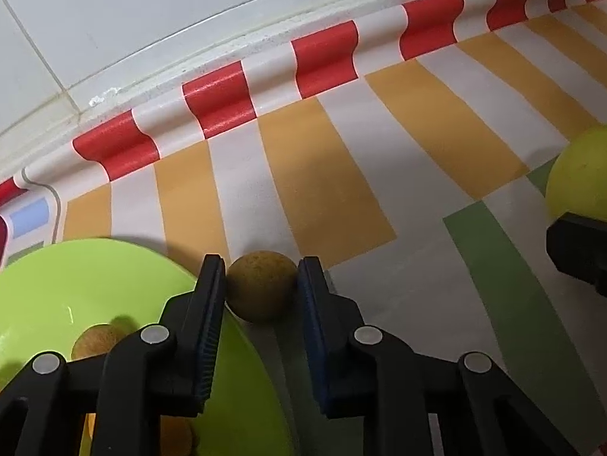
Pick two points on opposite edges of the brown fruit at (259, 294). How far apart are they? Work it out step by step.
True size ~ 2.7 cm
Opposite edges: (257, 324), (263, 250)
Size in the image = sqrt((263 - 257)**2 + (324 - 250)**2) = 74 px
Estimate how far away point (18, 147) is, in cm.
21.5
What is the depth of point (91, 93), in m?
0.209
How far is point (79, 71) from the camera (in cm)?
19.8
